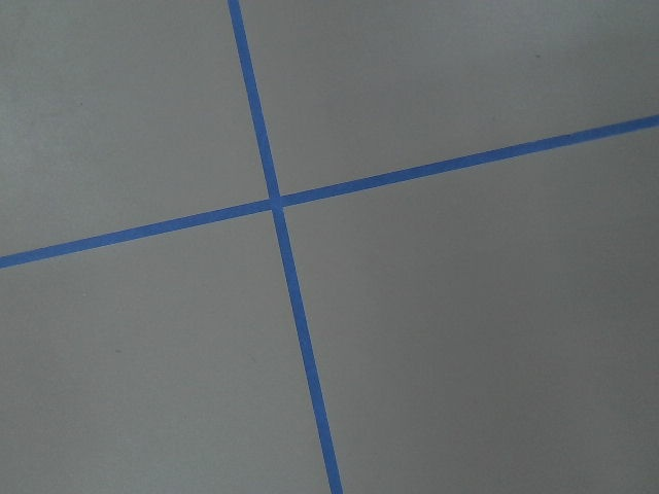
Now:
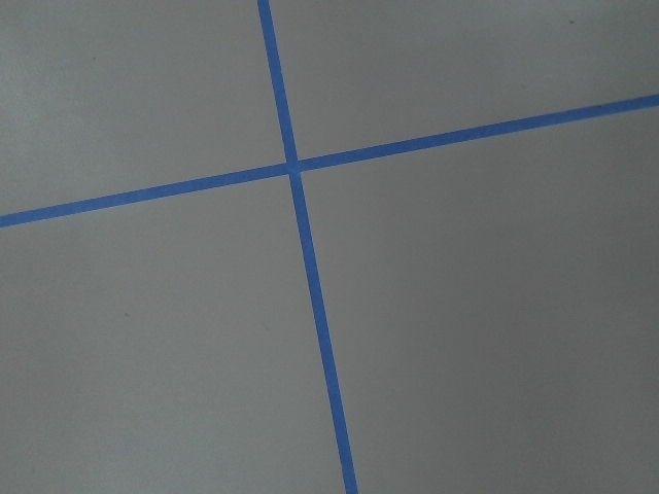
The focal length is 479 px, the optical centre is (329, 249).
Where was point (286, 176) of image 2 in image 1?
[269, 212]
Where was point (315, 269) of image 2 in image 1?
[300, 300]
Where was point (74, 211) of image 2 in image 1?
[65, 252]
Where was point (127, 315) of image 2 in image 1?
[118, 351]
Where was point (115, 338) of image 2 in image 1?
[107, 374]
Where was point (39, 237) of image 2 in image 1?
[32, 278]
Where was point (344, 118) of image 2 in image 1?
[323, 155]
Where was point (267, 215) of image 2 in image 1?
[252, 250]
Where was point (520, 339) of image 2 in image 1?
[501, 362]
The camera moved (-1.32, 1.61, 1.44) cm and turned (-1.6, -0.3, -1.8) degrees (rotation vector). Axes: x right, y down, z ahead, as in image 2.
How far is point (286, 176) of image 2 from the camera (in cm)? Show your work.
Same point in image 1: (269, 212)
Lens distortion: small
With the camera's turn undone = (269, 212) rotated by (1.6, 0.3, 1.8) degrees = (273, 197)
Shift in y = 197 − 176 = 21 px
Pixels from centre = 197 − 249 = -52 px
Depth = (focal length × move down − pixels from centre × move ahead) ÷ shift = (479 × 1.61 − (-52) × 1.44) ÷ 21 = (771.19 − (-74.88)) ÷ 21 = 846.07 ÷ 21 = 40.3 cm
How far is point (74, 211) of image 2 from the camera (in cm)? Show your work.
Same point in image 1: (65, 252)
Lens distortion: small
With the camera's turn undone = (65, 252) rotated by (1.6, 0.3, 1.8) degrees = (68, 230)
Shift in y = 230 − 211 = 19 px
Pixels from centre = 230 − 249 = -19 px
Depth = (focal length × move down − pixels from centre × move ahead) ÷ shift = (479 × 1.61 − (-19) × 1.44) ÷ 19 = (771.19 − (-27.36)) ÷ 19 = 798.55 ÷ 19 = 42.0 cm
